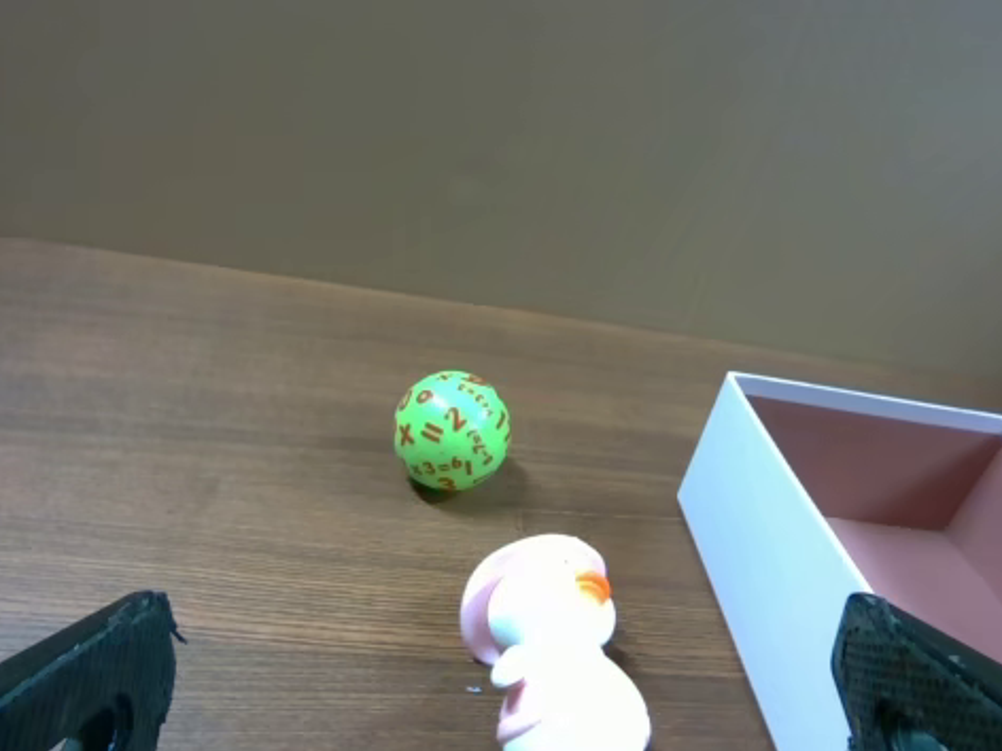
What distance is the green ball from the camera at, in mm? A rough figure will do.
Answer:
352
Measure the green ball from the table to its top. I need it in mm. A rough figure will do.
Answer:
60
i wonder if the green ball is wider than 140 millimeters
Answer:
no
